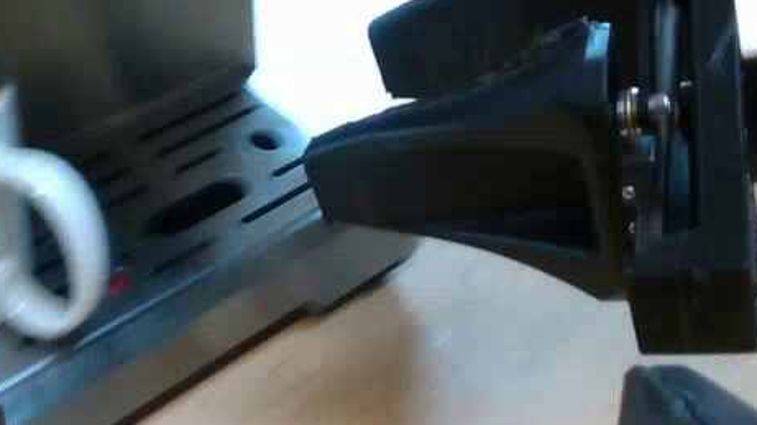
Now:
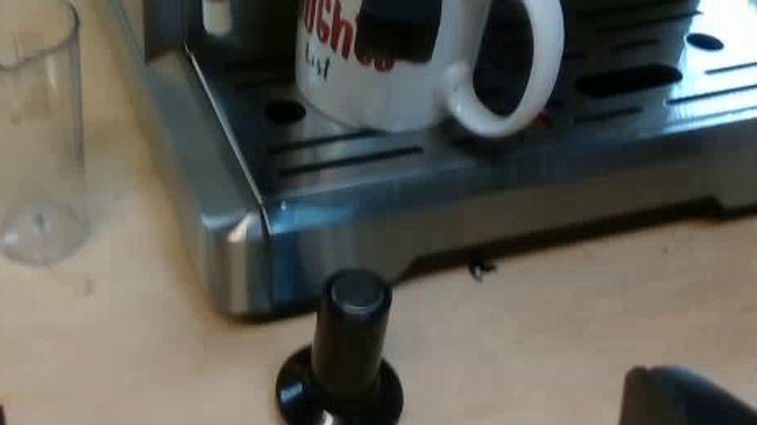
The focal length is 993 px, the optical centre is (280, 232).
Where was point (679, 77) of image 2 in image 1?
[247, 188]
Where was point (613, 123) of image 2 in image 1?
[190, 265]
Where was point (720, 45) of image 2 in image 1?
[278, 141]
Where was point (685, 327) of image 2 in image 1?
out of view
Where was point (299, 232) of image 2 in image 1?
out of view
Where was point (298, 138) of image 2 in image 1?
out of view
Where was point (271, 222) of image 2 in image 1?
out of view
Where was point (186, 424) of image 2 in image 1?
out of view
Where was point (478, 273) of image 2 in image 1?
out of view
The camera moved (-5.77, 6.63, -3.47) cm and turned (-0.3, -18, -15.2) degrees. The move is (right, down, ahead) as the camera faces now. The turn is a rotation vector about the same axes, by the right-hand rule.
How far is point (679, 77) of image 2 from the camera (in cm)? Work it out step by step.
Same point in image 1: (247, 188)
Lens distortion: small
Corrected for the turn = (247, 188) rotated by (0.3, 18, 15.2) degrees = (577, 216)
Parallax in y = 216 - 77 = 139 px
Pixels from centre = 216 - 232 = -16 px
Depth = (focal length * move down - pixels from centre * move ahead) / parallax = (993 * 6.63 - (-16) * (-3.47)) / 139 = (6583.59 - 55.52) / 139 = 6528.07 / 139 = 47.0 cm
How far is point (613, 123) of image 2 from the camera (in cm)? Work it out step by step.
Same point in image 1: (190, 265)
Lens distortion: small
Corrected for the turn = (190, 265) rotated by (0.3, 18, 15.2) degrees = (497, 277)
Parallax in y = 277 - 123 = 154 px
Pixels from centre = 277 - 232 = 45 px
Depth = (focal length * move down - pixels from centre * move ahead) / parallax = (993 * 6.63 - 45 * (-3.47)) / 154 = (6583.59 - (-156.15)) / 154 = 6739.74 / 154 = 43.8 cm
